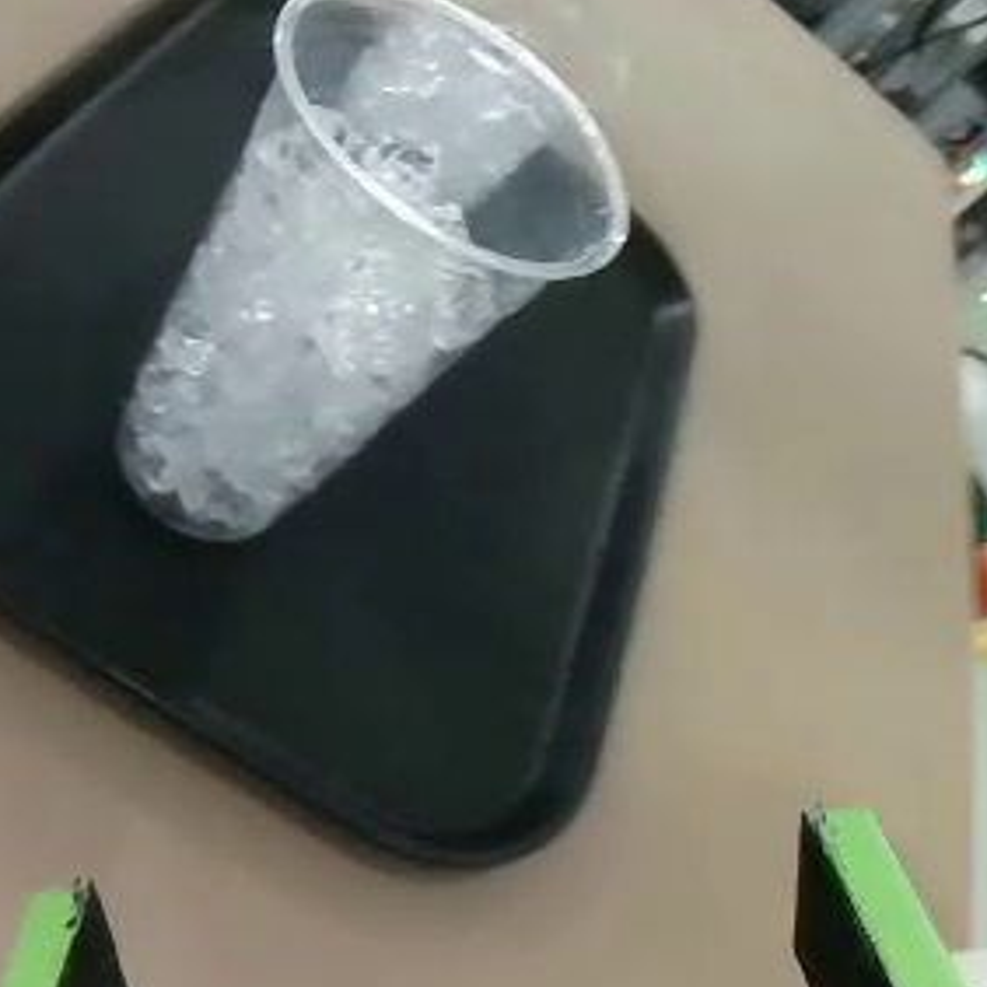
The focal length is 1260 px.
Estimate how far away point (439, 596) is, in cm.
40.0
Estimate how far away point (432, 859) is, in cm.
33.7
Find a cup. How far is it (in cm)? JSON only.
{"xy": [306, 365], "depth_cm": 29.2}
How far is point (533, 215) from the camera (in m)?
0.310
